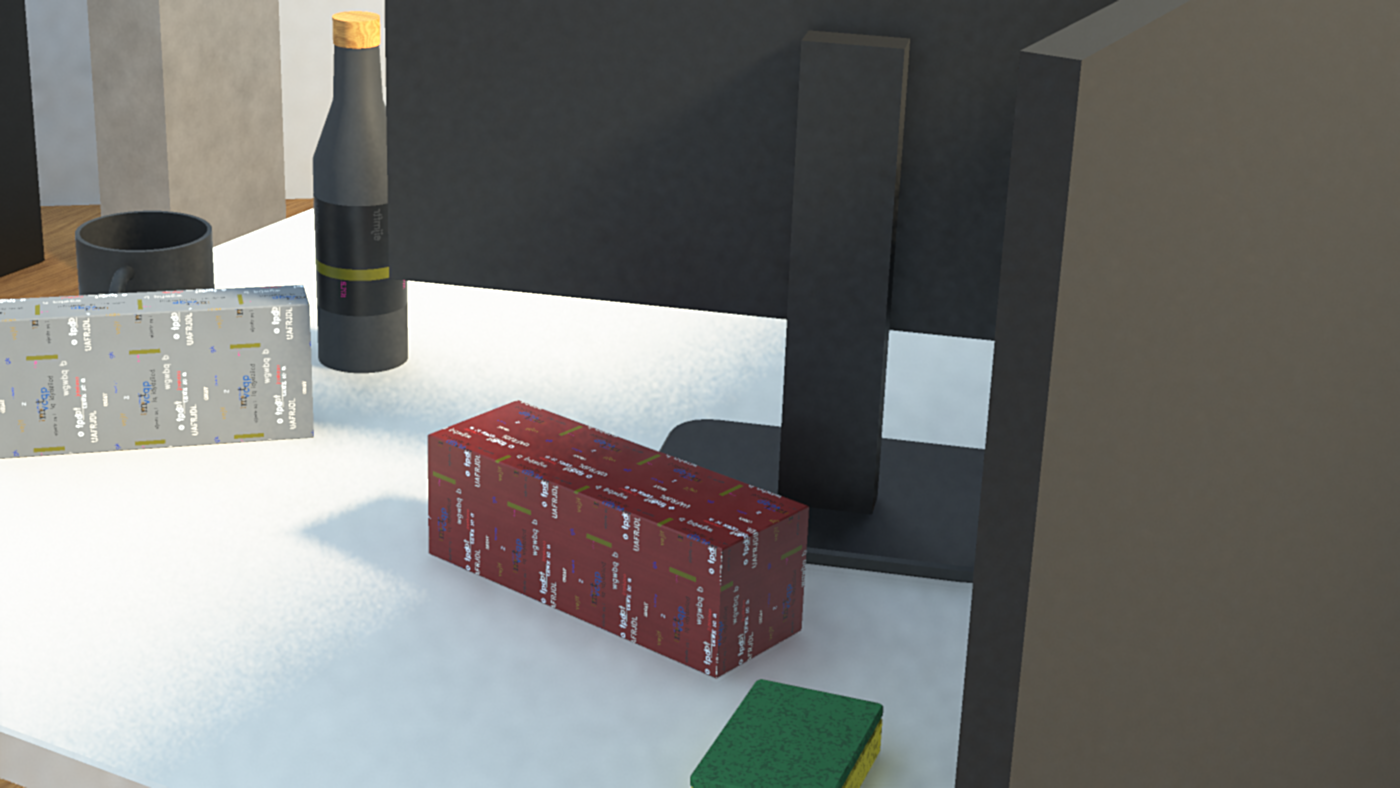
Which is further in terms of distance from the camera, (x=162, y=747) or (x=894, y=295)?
(x=894, y=295)

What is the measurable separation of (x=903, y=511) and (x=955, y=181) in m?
0.194

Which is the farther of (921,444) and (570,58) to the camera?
(921,444)

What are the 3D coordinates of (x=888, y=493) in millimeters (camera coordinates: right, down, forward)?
(110, 58, 1325)

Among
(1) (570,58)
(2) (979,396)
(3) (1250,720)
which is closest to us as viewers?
(3) (1250,720)

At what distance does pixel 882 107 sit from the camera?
120.9 centimetres

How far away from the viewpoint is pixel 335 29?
56.36 inches

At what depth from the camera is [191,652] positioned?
1140 mm

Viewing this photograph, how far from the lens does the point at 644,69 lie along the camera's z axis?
125.6 centimetres

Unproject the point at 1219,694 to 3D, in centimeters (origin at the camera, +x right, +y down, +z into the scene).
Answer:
(24.2, 14.0, 105.9)

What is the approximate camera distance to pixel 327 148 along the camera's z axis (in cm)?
145.0

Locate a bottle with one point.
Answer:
(356, 213)

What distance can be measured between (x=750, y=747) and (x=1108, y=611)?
8.93 inches

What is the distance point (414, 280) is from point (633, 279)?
132mm

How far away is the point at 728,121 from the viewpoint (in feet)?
4.124

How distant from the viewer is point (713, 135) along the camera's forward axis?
4.139 ft

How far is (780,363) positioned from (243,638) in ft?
1.645

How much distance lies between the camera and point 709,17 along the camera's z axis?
123.8 centimetres
